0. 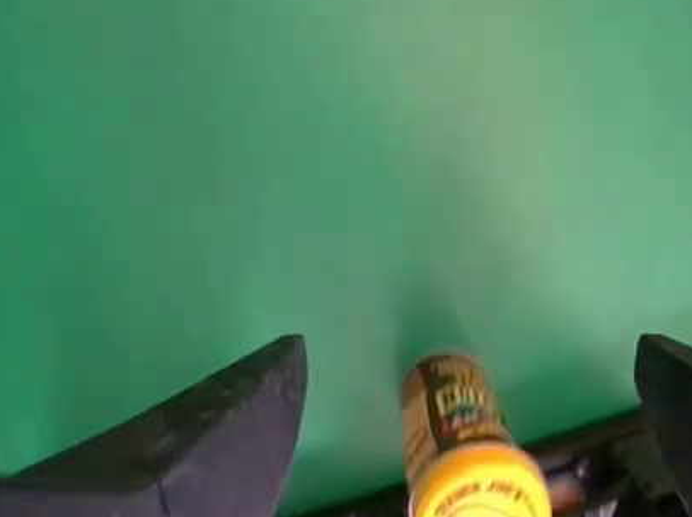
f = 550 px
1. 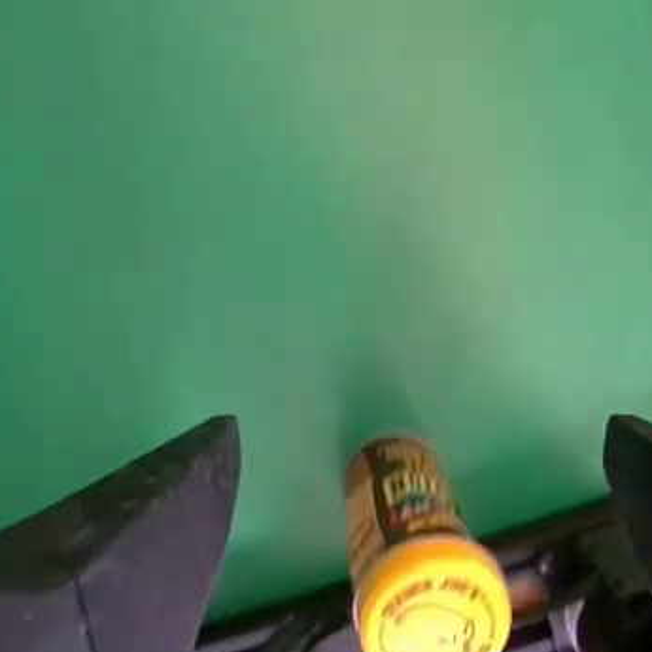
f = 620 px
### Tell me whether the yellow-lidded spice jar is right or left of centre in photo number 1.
right

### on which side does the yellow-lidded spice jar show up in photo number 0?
right

